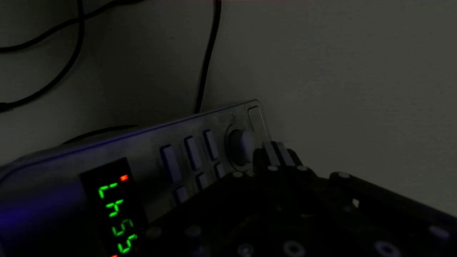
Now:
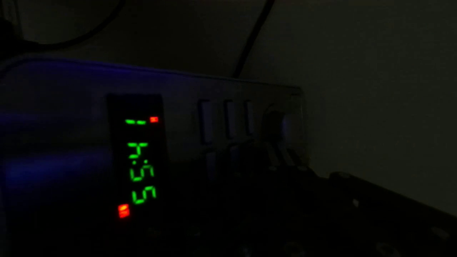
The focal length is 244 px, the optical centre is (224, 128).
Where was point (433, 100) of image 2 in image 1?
[366, 92]
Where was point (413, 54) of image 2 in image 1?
[343, 55]
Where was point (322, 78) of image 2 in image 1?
[274, 86]
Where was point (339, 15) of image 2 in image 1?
[277, 30]
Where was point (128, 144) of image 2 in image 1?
[106, 205]
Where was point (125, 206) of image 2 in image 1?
[114, 256]
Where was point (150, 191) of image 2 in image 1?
[133, 239]
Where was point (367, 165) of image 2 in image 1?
[327, 156]
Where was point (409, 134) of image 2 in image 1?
[354, 123]
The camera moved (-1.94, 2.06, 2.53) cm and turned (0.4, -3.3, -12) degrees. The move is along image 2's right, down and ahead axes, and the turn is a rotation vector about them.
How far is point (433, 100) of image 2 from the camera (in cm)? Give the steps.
In image 1: (366, 92)
Lens distortion: small
Corrected for the turn = (366, 92) rotated by (-0.4, 3.3, 12) degrees = (390, 125)
Disparity in x = 390 - 433 = -43 px
Pixels from centre = 390 - 224 = 166 px
Depth = (focal length * move right - pixels from centre * move ahead) / disparity = (244 * (-1.94) - 166 * 2.53) / (-43) = (-473.36 - 419.98) / (-43) = -893.34 / (-43) = 20.8 cm
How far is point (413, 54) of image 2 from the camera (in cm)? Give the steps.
In image 1: (343, 55)
Lens distortion: small
Corrected for the turn = (343, 55) rotated by (-0.4, 3.3, 12) degrees = (374, 83)
Disparity in x = 374 - 413 = -39 px
Pixels from centre = 374 - 224 = 150 px
Depth = (focal length * move right - pixels from centre * move ahead) / disparity = (244 * (-1.94) - 150 * 2.53) / (-39) = (-473.36 - 379.5) / (-39) = -852.86 / (-39) = 21.9 cm
